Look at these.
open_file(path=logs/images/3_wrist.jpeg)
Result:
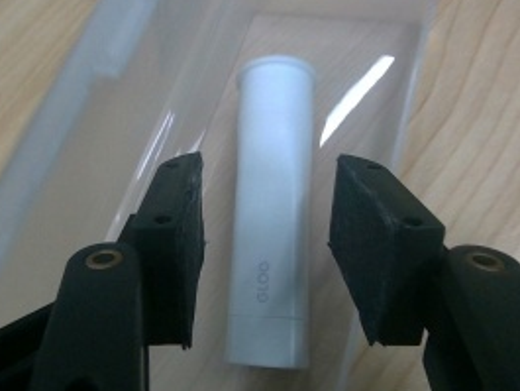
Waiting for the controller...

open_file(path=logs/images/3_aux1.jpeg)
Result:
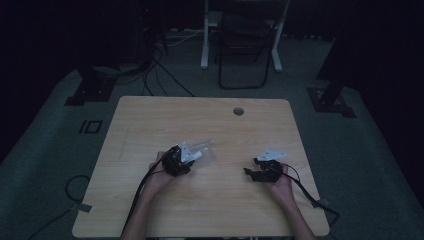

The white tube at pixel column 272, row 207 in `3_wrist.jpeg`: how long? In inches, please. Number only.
3.8

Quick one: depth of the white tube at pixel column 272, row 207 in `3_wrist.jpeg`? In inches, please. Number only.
4.4

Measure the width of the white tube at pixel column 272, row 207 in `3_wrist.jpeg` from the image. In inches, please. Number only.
0.7

